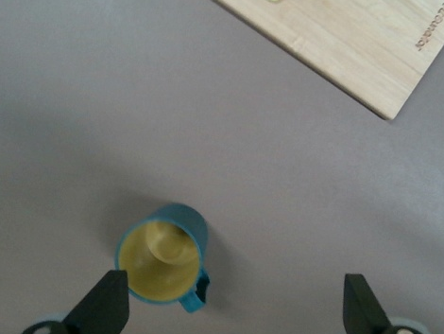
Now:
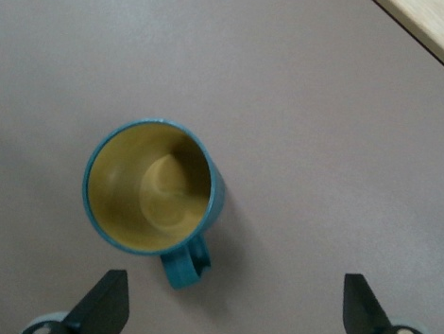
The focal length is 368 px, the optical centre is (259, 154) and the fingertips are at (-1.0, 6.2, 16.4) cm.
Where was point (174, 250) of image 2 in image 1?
[187, 294]
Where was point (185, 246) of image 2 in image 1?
[191, 289]
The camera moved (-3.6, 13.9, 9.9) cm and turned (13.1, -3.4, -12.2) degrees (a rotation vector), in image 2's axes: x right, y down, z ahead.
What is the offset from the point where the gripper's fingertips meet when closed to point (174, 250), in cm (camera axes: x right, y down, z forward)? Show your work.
In image 1: (187, 294)
Lens distortion: small
Without the rotation = (187, 294) rotated by (-13.1, 3.4, 12.2) degrees = (162, 379)
Shift in y = 379 - 250 = 129 px
Pixels from centre = 379 - 154 = 225 px
Depth = (focal length * move down - pixels from centre * move ahead) / shift = (368 * 13.9 - 225 * 9.9) / 129 = (5115.2 - 2227.5) / 129 = 2887.7 / 129 = 22.4 cm
Right of the camera = (x - centre x) * depth / focal length = (174 - 259) * 22.4 / 368 = -5.2 cm
Down from the camera = (y - centre y) * depth / focal length = (250 - 154) * 22.4 / 368 = 5.8 cm
Offset = (right, down, depth) - fingertips = (-5.2, 5.8, 22.4) - (-1.0, 6.2, 16.4) = (-4.2, -0.4, 6.0) cm
Between the fingers? no
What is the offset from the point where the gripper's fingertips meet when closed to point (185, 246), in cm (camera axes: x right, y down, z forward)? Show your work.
In image 1: (191, 289)
Lens distortion: small
Without the rotation = (191, 289) rotated by (-13.1, 3.4, 12.2) degrees = (168, 374)
Shift in y = 374 - 246 = 128 px
Pixels from centre = 374 - 154 = 220 px
Depth = (focal length * move down - pixels from centre * move ahead) / shift = (368 * 13.9 - 220 * 9.9) / 128 = (5115.2 - 2178) / 128 = 2937.2 / 128 = 22.9 cm
Right of the camera = (x - centre x) * depth / focal length = (185 - 259) * 22.9 / 368 = -4.6 cm
Down from the camera = (y - centre y) * depth / focal length = (246 - 154) * 22.9 / 368 = 5.7 cm
Offset = (right, down, depth) - fingertips = (-4.6, 5.7, 22.9) - (-1.0, 6.2, 16.4) = (-3.6, -0.5, 6.5) cm
Between the fingers? no
